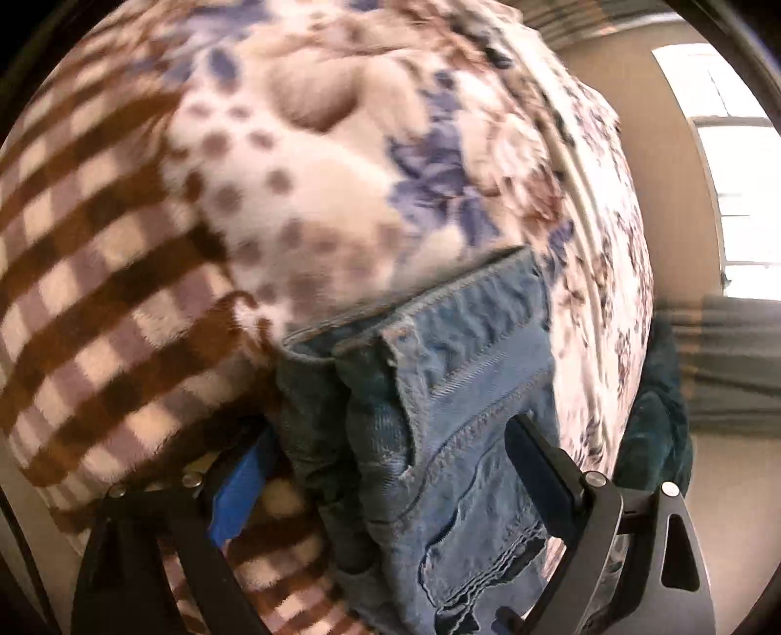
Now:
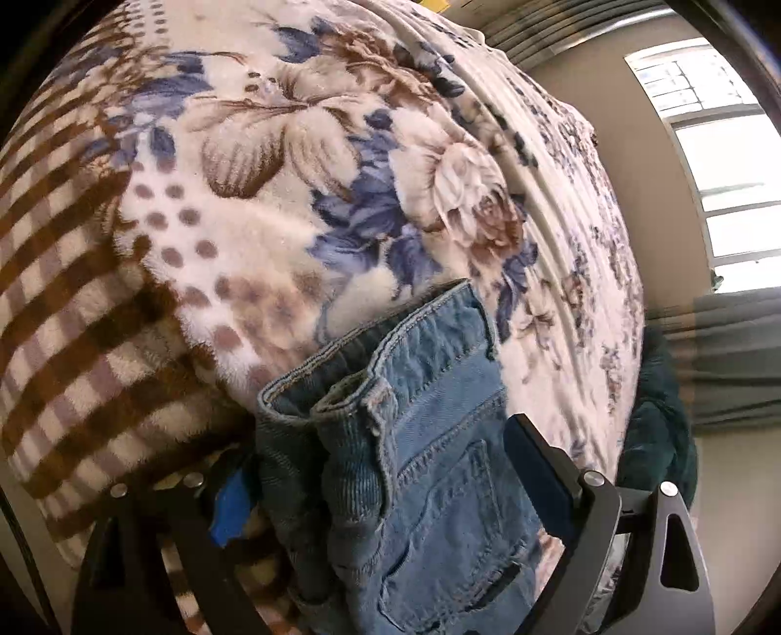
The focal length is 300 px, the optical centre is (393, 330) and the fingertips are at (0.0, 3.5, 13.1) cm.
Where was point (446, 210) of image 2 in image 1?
[501, 178]
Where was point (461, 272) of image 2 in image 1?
[516, 240]
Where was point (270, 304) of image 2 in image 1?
[346, 255]
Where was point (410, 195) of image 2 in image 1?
[472, 157]
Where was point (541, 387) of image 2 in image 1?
[572, 362]
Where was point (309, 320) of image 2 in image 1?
[382, 275]
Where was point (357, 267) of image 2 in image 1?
[429, 222]
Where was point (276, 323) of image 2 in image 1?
[351, 277]
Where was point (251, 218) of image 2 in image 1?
[326, 154]
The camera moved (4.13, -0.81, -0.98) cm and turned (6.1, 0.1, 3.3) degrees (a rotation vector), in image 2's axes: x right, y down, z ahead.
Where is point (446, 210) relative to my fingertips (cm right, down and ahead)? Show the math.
Same point in image 1: (501, 178)
Lens distortion: too large to triangulate
Depth ≈ 24.7 cm
Right of the camera ≈ 4.7 cm
Down from the camera ≈ -10.6 cm
From the fingertips = (right, down, depth) − fingertips = (4.7, -10.6, 24.7) − (0.0, 3.5, 13.1) = (4.7, -14.1, 11.6) cm
Would the fingertips close on that exact spot? no
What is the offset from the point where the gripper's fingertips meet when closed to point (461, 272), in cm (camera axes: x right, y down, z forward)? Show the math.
Same point in image 1: (516, 240)
Lens distortion: too large to triangulate
Depth ≈ 24.6 cm
Right of the camera ≈ 5.8 cm
Down from the camera ≈ -4.9 cm
From the fingertips = (right, down, depth) − fingertips = (5.8, -4.9, 24.6) − (0.0, 3.5, 13.1) = (5.8, -8.4, 11.5) cm
Would the fingertips close on that exact spot? no
